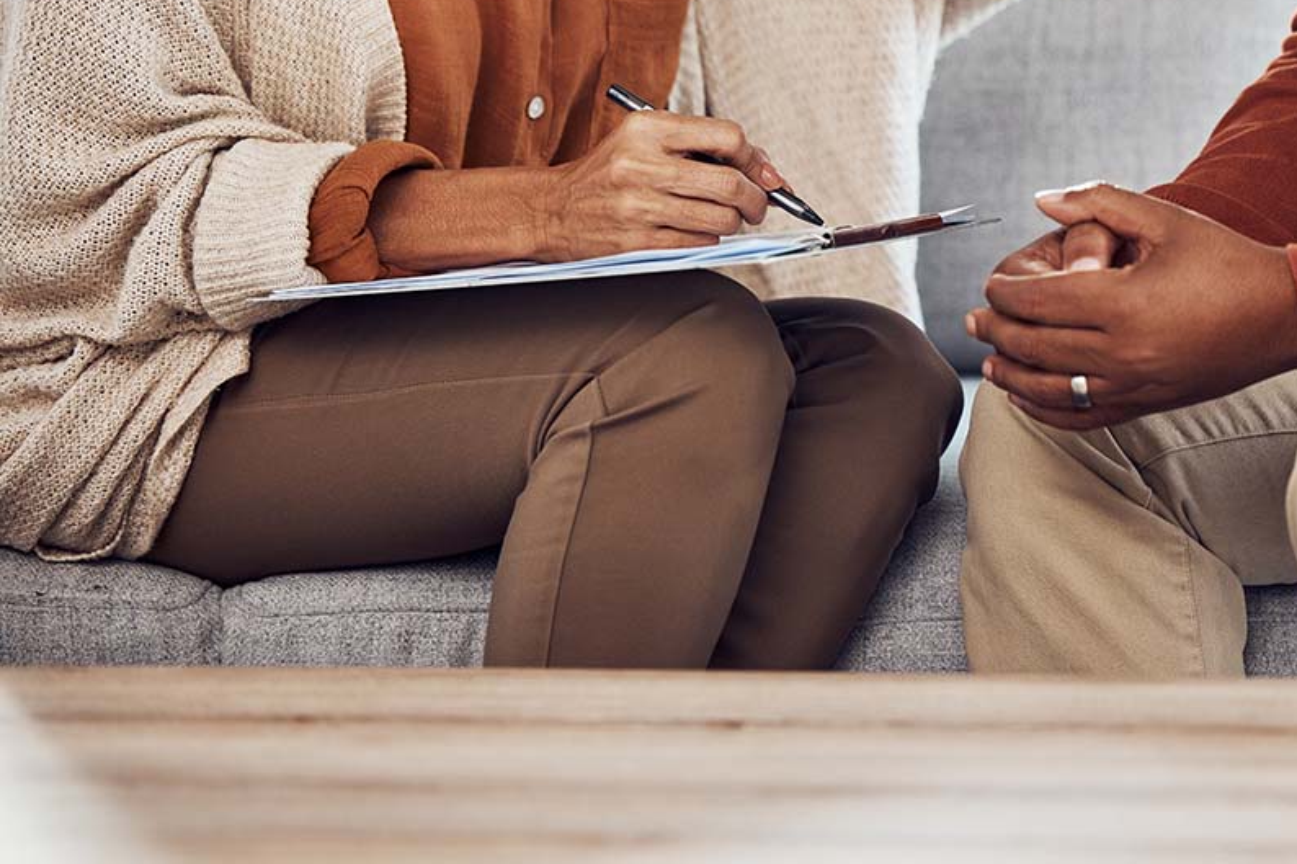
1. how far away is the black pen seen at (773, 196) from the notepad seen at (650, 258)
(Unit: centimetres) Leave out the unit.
22.7
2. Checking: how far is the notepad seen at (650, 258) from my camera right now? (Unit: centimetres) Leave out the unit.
158.6
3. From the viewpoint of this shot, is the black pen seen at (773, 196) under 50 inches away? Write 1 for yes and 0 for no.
0
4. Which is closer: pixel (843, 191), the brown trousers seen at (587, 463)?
brown trousers seen at (587, 463)
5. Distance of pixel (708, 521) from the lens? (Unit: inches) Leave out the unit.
65.7
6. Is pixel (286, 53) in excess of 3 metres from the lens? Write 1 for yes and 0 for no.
0
